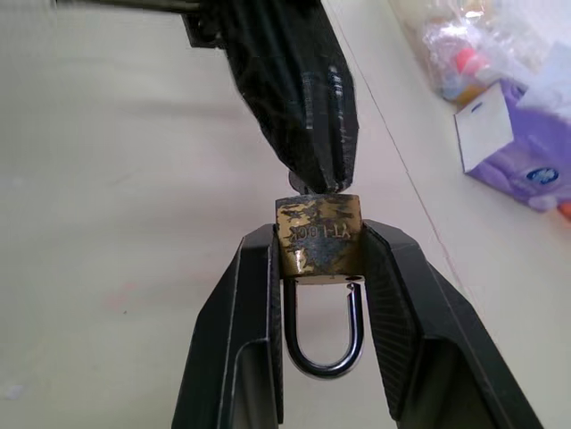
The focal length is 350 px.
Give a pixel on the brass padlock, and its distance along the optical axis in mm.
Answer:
[319, 239], 92 mm

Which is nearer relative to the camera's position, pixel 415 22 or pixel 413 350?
pixel 413 350

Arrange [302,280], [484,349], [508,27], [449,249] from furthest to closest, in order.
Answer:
[508,27]
[449,249]
[302,280]
[484,349]

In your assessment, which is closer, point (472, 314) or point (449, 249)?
point (472, 314)

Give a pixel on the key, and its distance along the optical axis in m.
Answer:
[296, 180], 0.108 m

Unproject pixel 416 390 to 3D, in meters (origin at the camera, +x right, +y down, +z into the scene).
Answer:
(0.025, 0.032, 0.063)

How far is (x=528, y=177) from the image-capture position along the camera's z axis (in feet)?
1.031

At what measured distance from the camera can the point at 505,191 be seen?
33.8 cm

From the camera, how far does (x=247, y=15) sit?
0.104 m

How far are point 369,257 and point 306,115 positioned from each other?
4.1 cm

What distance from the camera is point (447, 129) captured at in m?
0.378

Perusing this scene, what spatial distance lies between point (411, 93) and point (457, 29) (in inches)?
3.14

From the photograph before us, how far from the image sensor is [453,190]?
320 millimetres

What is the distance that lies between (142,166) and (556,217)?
0.396 metres

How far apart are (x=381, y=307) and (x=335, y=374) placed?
0.029 metres

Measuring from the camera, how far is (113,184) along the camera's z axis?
7.43 inches

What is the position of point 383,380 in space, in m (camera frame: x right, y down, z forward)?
(0.022, 0.036, 0.075)

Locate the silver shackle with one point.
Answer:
(326, 343)

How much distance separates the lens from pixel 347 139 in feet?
0.324

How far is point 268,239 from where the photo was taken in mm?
86
